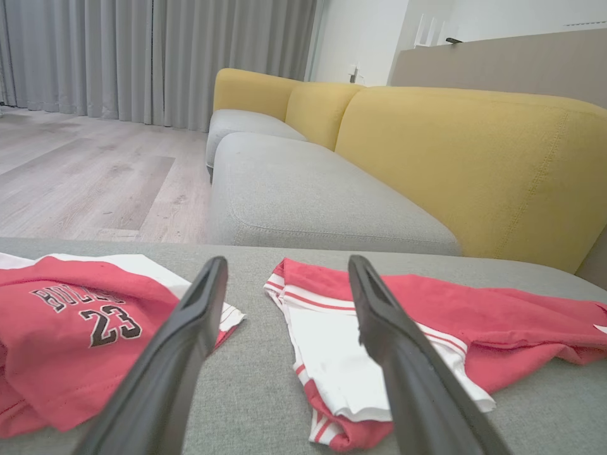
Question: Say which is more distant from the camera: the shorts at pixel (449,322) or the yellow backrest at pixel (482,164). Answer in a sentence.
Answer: For the shorts at pixel (449,322) versus the yellow backrest at pixel (482,164), the deeper object is the yellow backrest.

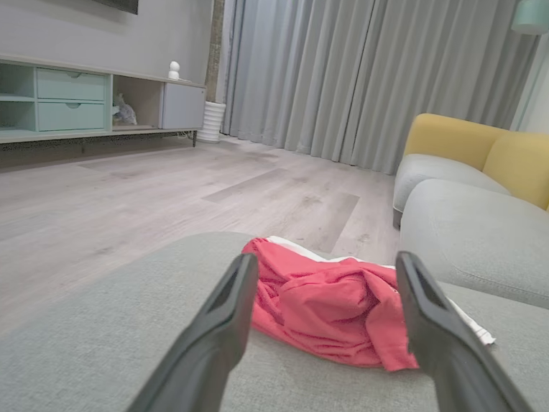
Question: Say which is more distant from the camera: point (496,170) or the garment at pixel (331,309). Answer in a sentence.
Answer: For point (496,170) versus the garment at pixel (331,309), the deeper object is point (496,170).

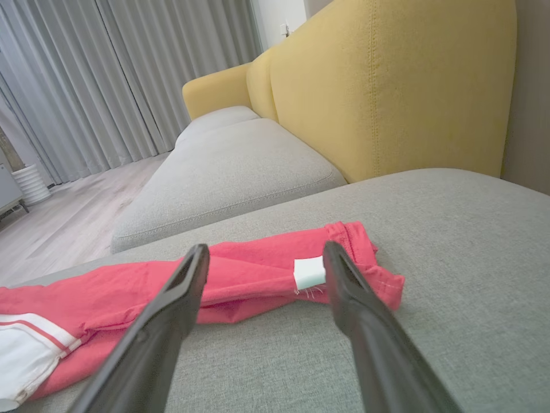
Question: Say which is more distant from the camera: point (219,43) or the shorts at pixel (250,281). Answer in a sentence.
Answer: For point (219,43) versus the shorts at pixel (250,281), the deeper object is point (219,43).

